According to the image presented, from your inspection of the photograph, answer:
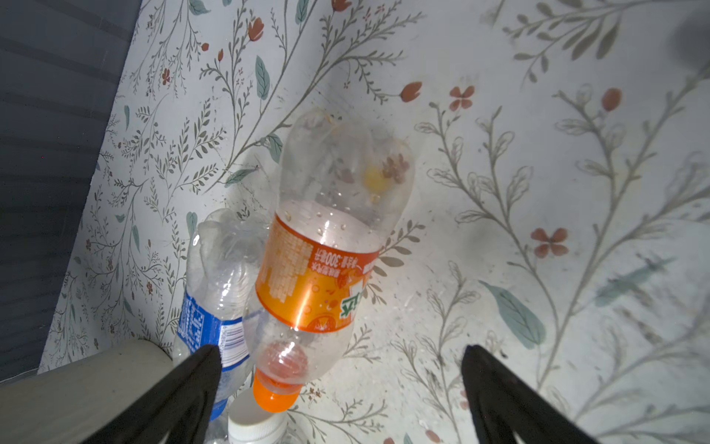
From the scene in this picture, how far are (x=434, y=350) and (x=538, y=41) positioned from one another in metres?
0.15

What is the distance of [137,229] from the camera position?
301 millimetres

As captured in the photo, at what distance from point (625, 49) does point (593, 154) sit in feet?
0.12

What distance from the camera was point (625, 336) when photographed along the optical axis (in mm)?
102

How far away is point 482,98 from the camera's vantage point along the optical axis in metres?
0.12

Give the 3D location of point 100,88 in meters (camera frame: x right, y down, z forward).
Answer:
(-0.316, -0.157, 0.325)

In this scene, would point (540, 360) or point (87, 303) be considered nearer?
point (540, 360)

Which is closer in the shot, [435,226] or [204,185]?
[435,226]

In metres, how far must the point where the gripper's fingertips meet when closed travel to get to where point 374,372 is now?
0.08

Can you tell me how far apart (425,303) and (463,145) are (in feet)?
0.27

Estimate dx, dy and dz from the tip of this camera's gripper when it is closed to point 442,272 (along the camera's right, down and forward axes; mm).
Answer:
(55, -22, 41)

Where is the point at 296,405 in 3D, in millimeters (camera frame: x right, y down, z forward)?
(-36, 137, 193)

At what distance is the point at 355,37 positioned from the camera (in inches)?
5.92

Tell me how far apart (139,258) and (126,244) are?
0.114ft

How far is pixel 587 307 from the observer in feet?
0.35

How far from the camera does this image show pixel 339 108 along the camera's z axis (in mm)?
159

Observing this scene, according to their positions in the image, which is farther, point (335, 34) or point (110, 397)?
point (110, 397)

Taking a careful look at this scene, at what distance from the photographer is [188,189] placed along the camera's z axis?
245 millimetres

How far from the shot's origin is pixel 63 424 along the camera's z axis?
0.648 feet

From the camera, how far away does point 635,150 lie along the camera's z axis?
0.319 ft

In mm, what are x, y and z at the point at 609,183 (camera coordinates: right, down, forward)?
(109, -13, 101)

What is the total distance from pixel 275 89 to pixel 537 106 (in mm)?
160

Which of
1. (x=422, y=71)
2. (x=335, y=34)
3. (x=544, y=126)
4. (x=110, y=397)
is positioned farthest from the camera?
(x=110, y=397)

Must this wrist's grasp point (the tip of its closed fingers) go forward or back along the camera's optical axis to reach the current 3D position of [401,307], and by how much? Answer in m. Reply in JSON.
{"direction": "forward", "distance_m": 0.053}

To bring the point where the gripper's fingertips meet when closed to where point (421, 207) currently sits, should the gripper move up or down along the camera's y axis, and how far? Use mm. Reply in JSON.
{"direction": "up", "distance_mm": 55}

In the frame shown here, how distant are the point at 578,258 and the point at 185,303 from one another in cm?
21.4

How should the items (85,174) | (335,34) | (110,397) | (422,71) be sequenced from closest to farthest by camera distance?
(422,71), (335,34), (110,397), (85,174)
